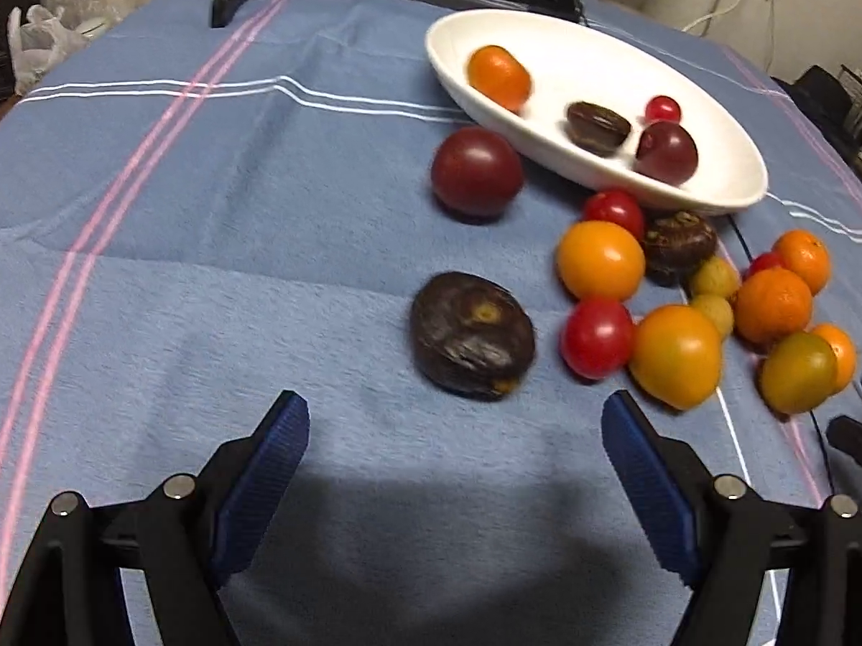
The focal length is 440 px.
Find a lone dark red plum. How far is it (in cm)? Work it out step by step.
Pixel: (477, 171)
Edge pixels: (433, 158), (521, 188)
Span in the image = √((521 − 433)² + (188 − 158)²) = 93 px
Real span ≈ 4.1 cm
Distance from the camera = focal length × real span / span in the image = 440 × 4.1 / 93 = 19.4 cm
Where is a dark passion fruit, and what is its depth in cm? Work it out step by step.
Pixel: (472, 335)
Edge pixels: (410, 307), (529, 367)
Span in the image = √((529 − 410)² + (367 − 307)²) = 133 px
Real span ≈ 4.4 cm
Distance from the camera = focal length × real span / span in the image = 440 × 4.4 / 133 = 14.6 cm
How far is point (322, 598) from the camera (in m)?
0.10
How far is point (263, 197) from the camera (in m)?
0.18
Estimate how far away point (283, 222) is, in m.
0.18
